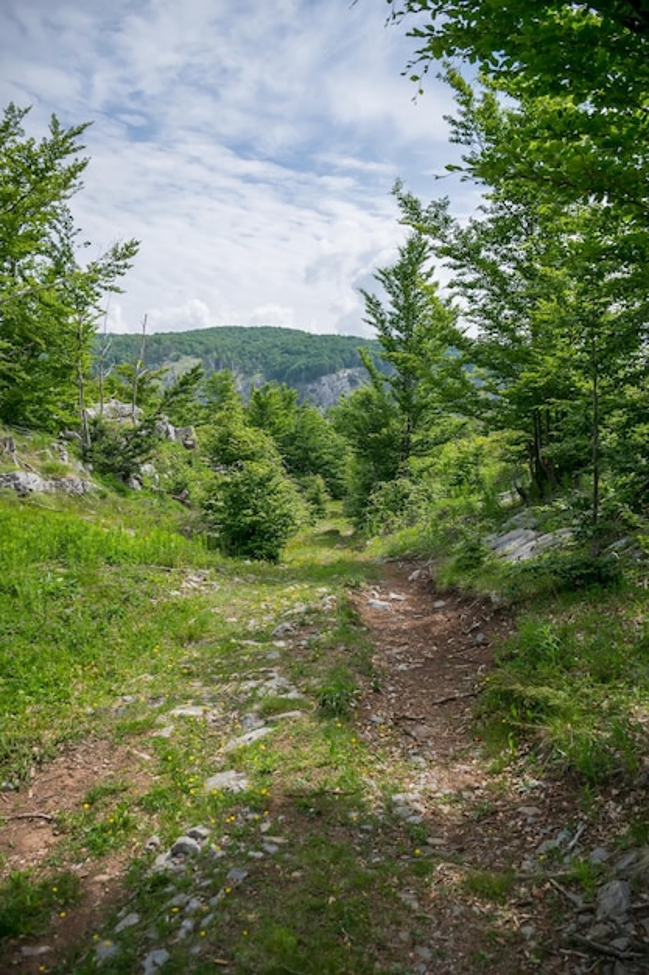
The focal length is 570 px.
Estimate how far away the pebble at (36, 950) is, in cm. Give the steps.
Opposite edges: (20, 951), (52, 950)
Actual span ~ 18.7 cm
Apparent span = sqrt((52 - 20)**2 + (951 - 950)**2) = 32 px
Distance from the camera = focal length * actual span / apparent span = 570 * 18.7 / 32 = 333.1 cm
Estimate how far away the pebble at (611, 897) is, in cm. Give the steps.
Opposite edges: (613, 880), (613, 920)
Actual span ~ 22.5 cm
Apparent span = 920 - 880 = 40 px
Distance from the camera = focal length * actual span / apparent span = 570 * 22.5 / 40 = 320.6 cm
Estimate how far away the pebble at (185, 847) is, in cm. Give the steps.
Opposite edges: (170, 850), (201, 847)
Actual span ~ 22.6 cm
Apparent span = sqrt((201 - 170)**2 + (850 - 847)**2) = 31 px
Distance from the camera = focal length * actual span / apparent span = 570 * 22.6 / 31 = 415.5 cm
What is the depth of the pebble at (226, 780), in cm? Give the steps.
Opposite edges: (206, 780), (249, 783)
Actual span ~ 36.7 cm
Apparent span = sqrt((249 - 206)**2 + (783 - 780)**2) = 43 px
Distance from the camera = focal length * actual span / apparent span = 570 * 36.7 / 43 = 486.5 cm
